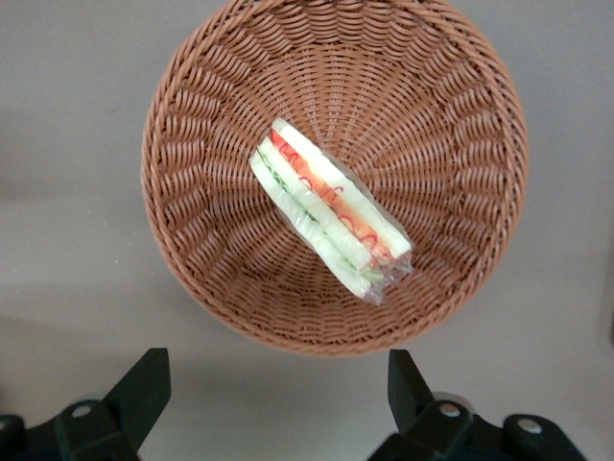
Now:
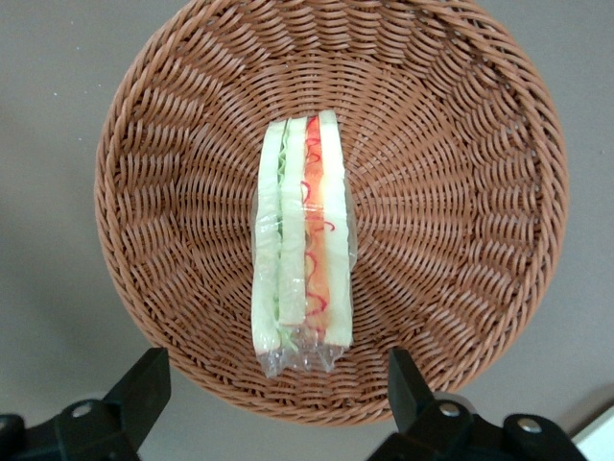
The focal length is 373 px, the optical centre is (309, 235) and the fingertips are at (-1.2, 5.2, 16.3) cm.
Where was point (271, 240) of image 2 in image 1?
[312, 229]
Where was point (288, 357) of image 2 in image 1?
[381, 284]
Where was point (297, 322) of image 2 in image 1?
[367, 261]
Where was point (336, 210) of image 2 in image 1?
[334, 177]
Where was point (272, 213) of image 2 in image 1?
[299, 213]
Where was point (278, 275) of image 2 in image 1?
[334, 244]
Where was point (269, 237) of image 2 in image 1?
[310, 228]
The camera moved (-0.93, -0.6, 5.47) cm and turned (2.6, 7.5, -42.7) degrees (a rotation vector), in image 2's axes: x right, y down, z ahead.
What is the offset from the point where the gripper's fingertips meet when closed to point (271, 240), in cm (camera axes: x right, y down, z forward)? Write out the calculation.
Same point in image 1: (312, 229)
Lens distortion: small
Without the rotation = (312, 229) rotated by (-2.6, -7.5, 42.7) degrees = (265, 231)
Disparity in y = 231 − 240 = -9 px, too small to triangulate
Depth ≈ 19.0 cm
Right of the camera = (x − centre x) × depth ÷ focal length = (271 − 309) × 19.0 ÷ 373 = -1.9 cm
Down from the camera = (y − centre y) × depth ÷ focal length = (240 − 235) × 19.0 ÷ 373 = 0.3 cm
From the fingertips = (right, down, depth) − fingertips = (-1.9, 0.3, 19.0) − (-1.2, 5.2, 16.3) = (-0.7, -4.9, 2.7) cm
If I closed now, would that point be between the fingertips? no
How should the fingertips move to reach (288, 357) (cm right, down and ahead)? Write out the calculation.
Same point in image 1: (381, 284)
Lens distortion: small
Without the rotation = (381, 284) rotated by (-2.6, -7.5, 42.7) degrees = (278, 318)
Disparity in y = 318 − 357 = -39 px
Pixels from centre = 318 − 235 = 83 px
Depth = (focal length × move down − pixels from centre × move ahead) ÷ disparity = (373 × (-0.6) − 83 × 5.47) ÷ (-39) = (-223.8 − 454.01) ÷ (-39) = -677.81 ÷ (-39) = 17.4 cm
Right of the camera = (x − centre x) × depth ÷ focal length = (288 − 309) × 17.4 ÷ 373 = -1.0 cm
Down from the camera = (y − centre y) × depth ÷ focal length = (357 − 235) × 17.4 ÷ 373 = 5.7 cm
From the fingertips = (right, down, depth) − fingertips = (-1.0, 5.7, 17.4) − (-1.2, 5.2, 16.3) = (0.2, 0.5, 1.1) cm
If I closed now, would that point be between the fingertips? maybe
